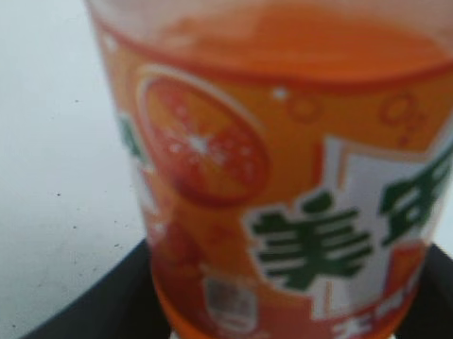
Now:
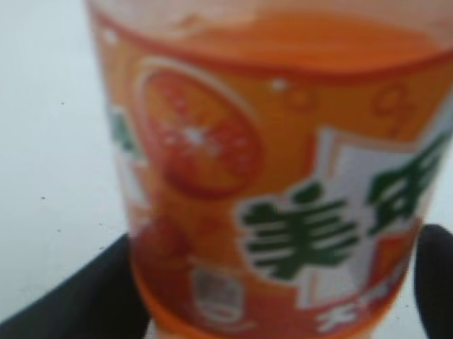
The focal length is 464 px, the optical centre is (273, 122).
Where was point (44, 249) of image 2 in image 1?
[60, 246]
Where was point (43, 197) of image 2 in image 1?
[58, 195]
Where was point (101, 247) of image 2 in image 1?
[116, 245]
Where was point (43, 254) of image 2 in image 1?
[58, 251]
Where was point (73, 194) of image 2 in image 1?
[88, 192]
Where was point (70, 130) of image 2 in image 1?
[85, 129]
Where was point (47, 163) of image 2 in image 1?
[62, 162]
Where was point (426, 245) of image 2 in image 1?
on the gripper
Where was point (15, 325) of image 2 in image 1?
on the gripper
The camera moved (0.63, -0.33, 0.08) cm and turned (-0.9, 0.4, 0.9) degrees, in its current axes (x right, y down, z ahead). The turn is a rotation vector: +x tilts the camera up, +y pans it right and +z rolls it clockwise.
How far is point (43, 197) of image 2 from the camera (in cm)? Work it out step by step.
In image 1: (58, 195)
Lens distortion: small
Without the rotation = (58, 195) rotated by (0.9, -0.4, -0.9) degrees = (56, 191)
Parallax in x = 56 − 43 = 13 px
Pixels from centre = 56 − 273 = -217 px
Depth = (focal length × move right − pixels from centre × move ahead) / parallax = (464 × 0.63 − (-217) × 0.08) / 13 = (292.32 − (-17.36)) / 13 = 309.68 / 13 = 23.8 cm
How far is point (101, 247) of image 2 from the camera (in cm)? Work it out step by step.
In image 1: (116, 245)
Lens distortion: small
Without the rotation = (116, 245) rotated by (0.9, -0.4, -0.9) degrees = (115, 240)
Parallax in x = 115 − 101 = 14 px
Pixels from centre = 115 − 273 = -158 px
Depth = (focal length × move right − pixels from centre × move ahead) / parallax = (464 × 0.63 − (-158) × 0.08) / 14 = (292.32 − (-12.64)) / 14 = 304.96 / 14 = 21.8 cm
